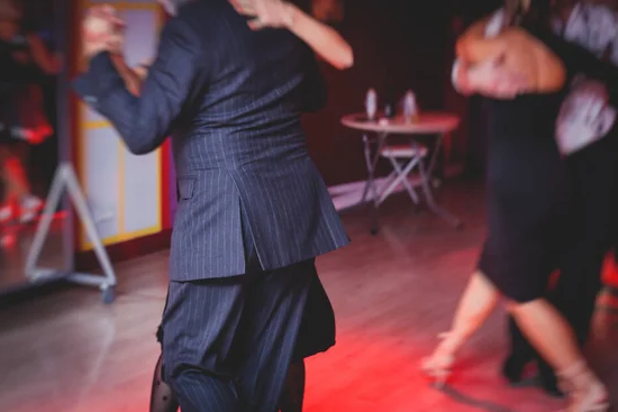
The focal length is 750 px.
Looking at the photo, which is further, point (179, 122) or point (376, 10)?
point (376, 10)

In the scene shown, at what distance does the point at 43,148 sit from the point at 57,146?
508mm

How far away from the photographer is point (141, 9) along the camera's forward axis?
4.68m

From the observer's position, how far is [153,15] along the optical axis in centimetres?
478

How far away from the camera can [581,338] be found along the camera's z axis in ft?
10.6

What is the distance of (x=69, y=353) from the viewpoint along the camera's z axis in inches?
134

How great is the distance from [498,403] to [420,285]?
1.57 metres

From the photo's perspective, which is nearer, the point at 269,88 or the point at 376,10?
the point at 269,88

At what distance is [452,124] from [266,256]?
13.1ft

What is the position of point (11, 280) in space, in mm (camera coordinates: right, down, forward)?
(-1698, 424, 4320)

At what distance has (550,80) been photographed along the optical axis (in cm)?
263

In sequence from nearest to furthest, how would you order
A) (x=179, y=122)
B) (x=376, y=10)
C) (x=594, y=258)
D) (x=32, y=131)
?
(x=179, y=122), (x=594, y=258), (x=32, y=131), (x=376, y=10)

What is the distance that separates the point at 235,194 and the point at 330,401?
1512 millimetres

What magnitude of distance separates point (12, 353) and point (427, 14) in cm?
616

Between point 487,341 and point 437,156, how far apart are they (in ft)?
15.1

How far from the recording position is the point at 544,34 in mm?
2713

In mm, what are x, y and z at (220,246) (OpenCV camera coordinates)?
(-205, 94, 1759)

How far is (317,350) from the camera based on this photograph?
2.14 meters

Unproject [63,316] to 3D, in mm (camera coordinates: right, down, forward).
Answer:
(-1254, 562, 3860)

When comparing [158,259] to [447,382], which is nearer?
[447,382]

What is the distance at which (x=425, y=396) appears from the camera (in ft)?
10.1

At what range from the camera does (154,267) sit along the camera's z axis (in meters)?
4.73

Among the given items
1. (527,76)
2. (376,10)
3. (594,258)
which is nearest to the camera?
(527,76)
